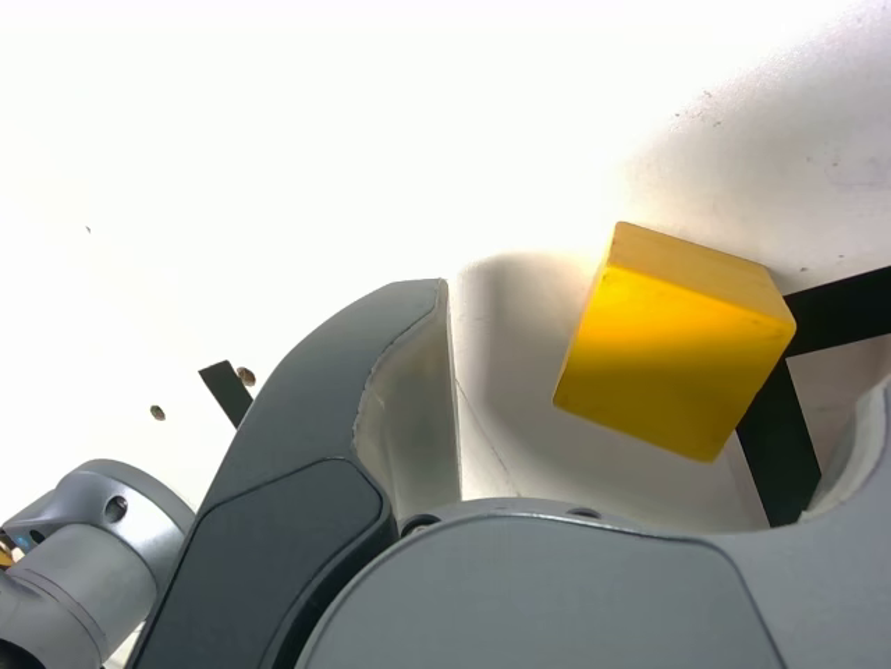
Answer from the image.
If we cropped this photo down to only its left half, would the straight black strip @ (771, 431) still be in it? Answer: no
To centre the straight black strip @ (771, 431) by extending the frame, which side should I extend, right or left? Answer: right
